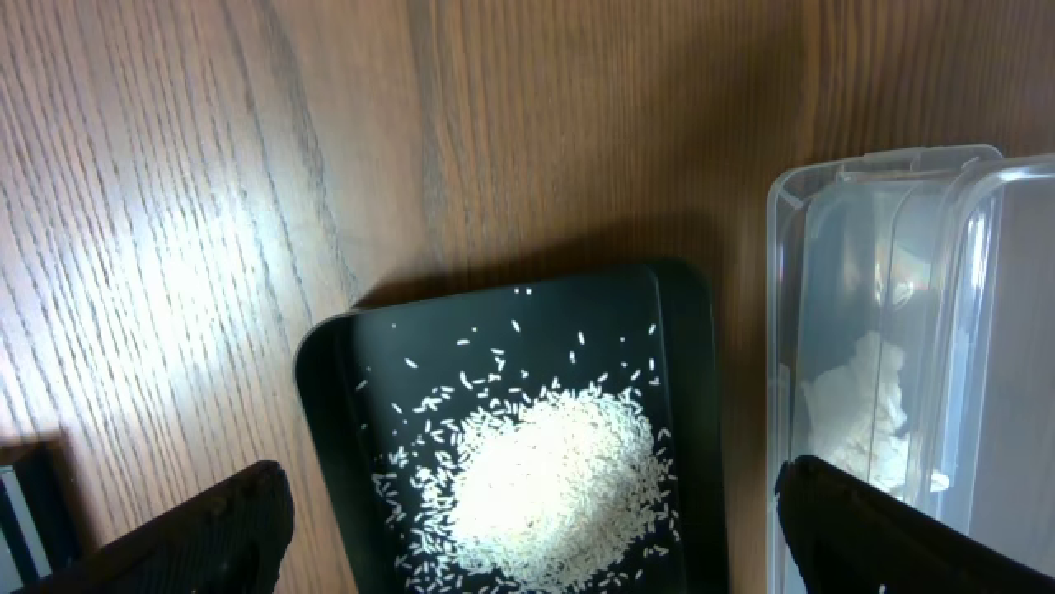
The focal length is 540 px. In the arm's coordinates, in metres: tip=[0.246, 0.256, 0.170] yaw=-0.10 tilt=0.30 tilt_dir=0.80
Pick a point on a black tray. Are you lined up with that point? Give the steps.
Black tray: at (605, 304)
Spot straight below the gripper: (462, 285)
Offset right in the picture ≈ 0.075 m
Offset up in the picture ≈ -0.012 m
Picture right, in the arm's axes = (cos(yaw), sin(yaw)) = (cos(-0.10), sin(-0.10)) = (0.995, -0.100)
Picture up, in the arm's axes = (-sin(yaw), cos(yaw)) = (0.100, 0.995)
Move = offset right · picture right + offset up · picture up = 0.075 · (0.995, -0.100) + (-0.012) · (0.100, 0.995) = (0.073, -0.019) m
Target = tip + move = (0.246, 0.256) + (0.073, -0.019) = (0.319, 0.237) m
Length of the move = √(0.073² + (-0.019)²) = 0.075 m
Lined up (within 0.02 m)? 0.075 ≥ 0.02, so no
